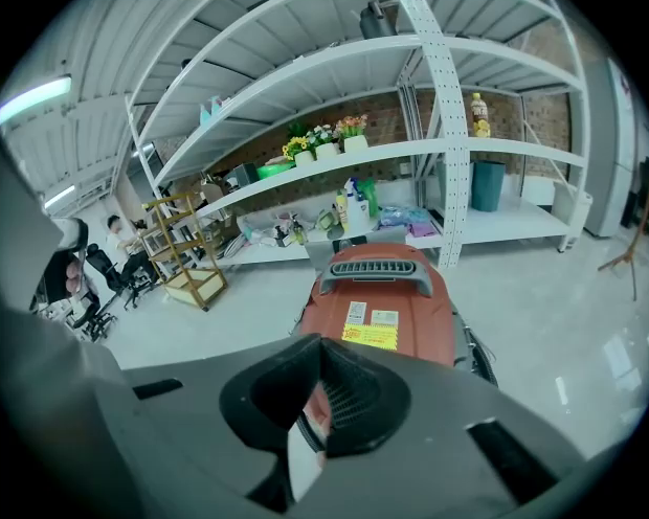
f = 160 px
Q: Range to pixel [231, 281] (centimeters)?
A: Approximately 120.4 centimeters.
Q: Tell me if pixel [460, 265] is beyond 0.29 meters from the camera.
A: yes
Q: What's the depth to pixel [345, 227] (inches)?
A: Estimated at 38.0 inches.
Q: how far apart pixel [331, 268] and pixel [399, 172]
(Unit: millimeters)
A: They're about 1231 millimeters apart.
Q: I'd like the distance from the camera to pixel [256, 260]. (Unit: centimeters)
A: About 104.2 centimeters from the camera.
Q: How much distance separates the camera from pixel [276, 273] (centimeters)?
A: It's 113.4 centimeters away.
